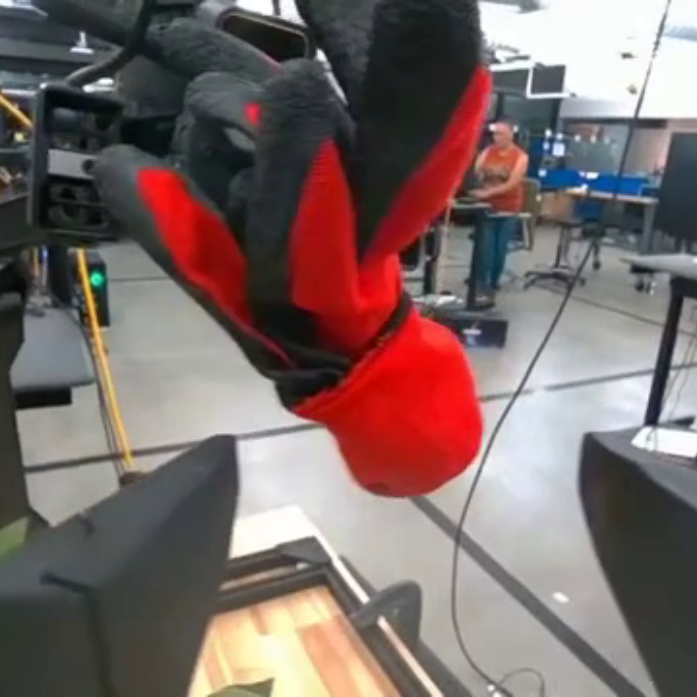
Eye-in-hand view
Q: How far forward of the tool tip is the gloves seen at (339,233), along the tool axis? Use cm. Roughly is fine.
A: 6
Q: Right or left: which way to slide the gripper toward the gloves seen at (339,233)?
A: left
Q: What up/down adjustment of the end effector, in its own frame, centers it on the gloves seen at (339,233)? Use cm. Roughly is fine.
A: 3 up
